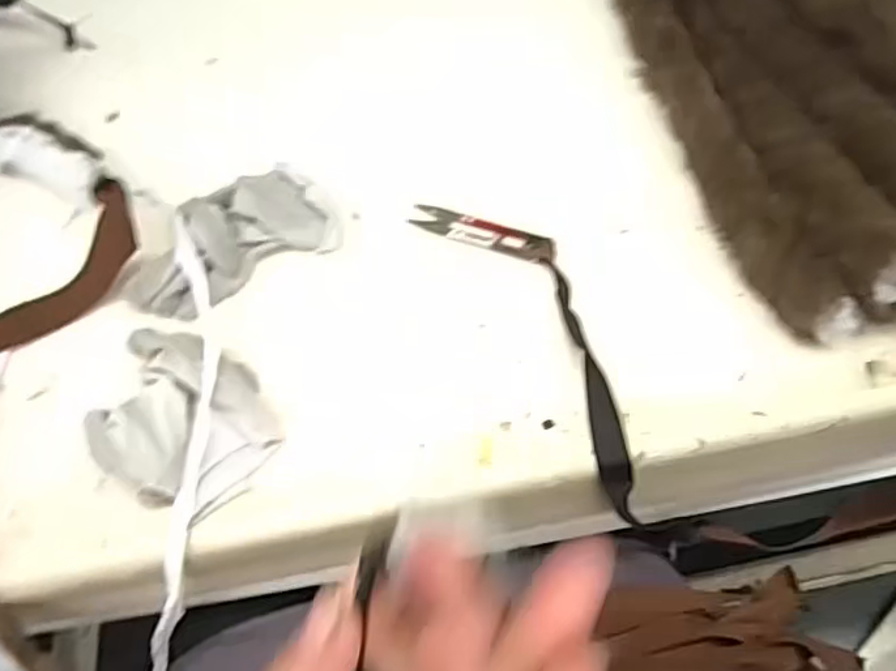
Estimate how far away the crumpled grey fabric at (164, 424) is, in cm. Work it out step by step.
Endpoints: (126, 343), (282, 441)
Actual size ~ 9.8 cm
Apparent size = sqrt((282 - 126)**2 + (441 - 343)**2) = 184 px
Focal length ~ 750 px
Depth = focal length * actual size / apparent size = 750 * 9.8 / 184 = 39.9 cm
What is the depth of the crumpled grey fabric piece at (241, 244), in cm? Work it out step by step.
Endpoints: (116, 296), (317, 196)
Actual size ~ 14.1 cm
Apparent size = sqrt((317 - 116)**2 + (296 - 196)**2) = 225 px
Depth = focal length * actual size / apparent size = 750 * 14.1 / 225 = 47.0 cm
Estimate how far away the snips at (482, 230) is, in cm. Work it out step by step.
Endpoints: (412, 218), (555, 258)
Actual size ~ 9.4 cm
Apparent size = sqrt((555 - 412)**2 + (258 - 218)**2) = 148 px
Depth = focal length * actual size / apparent size = 750 * 9.4 / 148 = 47.6 cm
